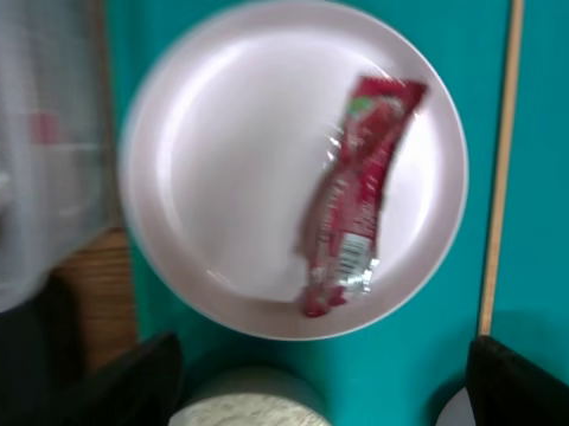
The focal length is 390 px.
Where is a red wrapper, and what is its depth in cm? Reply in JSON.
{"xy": [349, 194], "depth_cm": 22.3}
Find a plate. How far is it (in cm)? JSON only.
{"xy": [218, 178], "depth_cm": 22.1}
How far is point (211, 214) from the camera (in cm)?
22.5
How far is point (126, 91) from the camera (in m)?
0.207
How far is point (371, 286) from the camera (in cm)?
23.9
